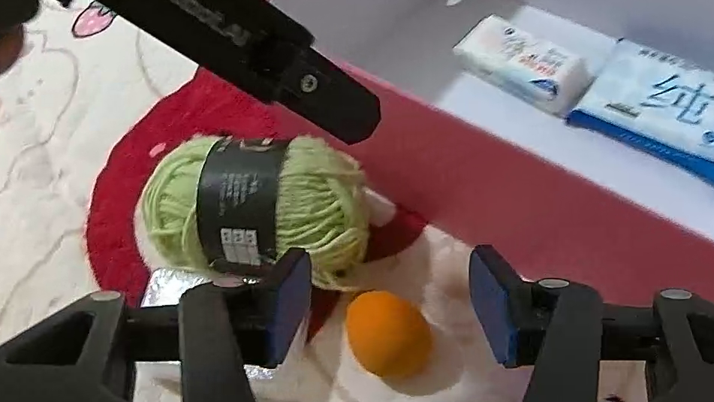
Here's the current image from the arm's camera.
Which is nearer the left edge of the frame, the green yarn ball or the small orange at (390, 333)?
the green yarn ball
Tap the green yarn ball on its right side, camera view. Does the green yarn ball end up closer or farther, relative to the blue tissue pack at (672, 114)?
farther
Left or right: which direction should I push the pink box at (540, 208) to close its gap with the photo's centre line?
left
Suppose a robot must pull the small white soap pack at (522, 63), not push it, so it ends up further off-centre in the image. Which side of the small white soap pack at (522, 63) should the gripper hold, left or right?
right
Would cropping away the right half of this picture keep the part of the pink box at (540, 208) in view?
no
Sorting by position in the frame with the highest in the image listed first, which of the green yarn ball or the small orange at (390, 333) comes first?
the green yarn ball
